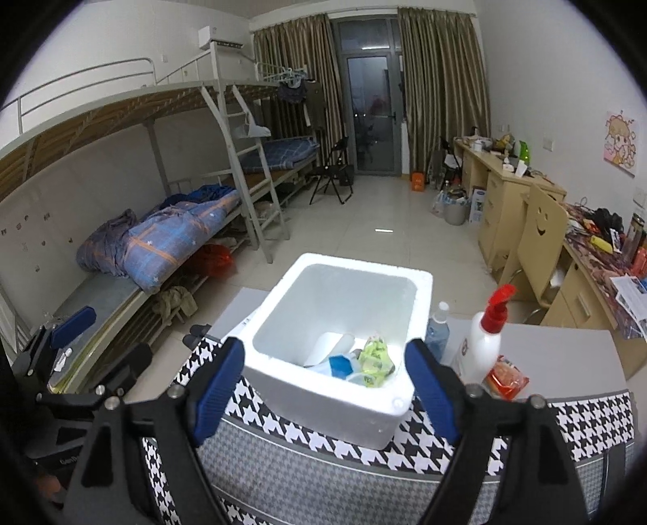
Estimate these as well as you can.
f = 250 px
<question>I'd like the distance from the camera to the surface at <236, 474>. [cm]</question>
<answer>about 23.9 centimetres</answer>
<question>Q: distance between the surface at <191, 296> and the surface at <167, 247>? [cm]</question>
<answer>about 57.6 centimetres</answer>
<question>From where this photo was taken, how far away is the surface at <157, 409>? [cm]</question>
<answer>about 6.2 centimetres</answer>
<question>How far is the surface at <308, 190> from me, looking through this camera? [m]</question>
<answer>about 3.305 metres</answer>
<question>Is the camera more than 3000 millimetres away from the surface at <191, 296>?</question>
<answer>no</answer>
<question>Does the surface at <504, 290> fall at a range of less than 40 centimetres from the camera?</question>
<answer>yes</answer>
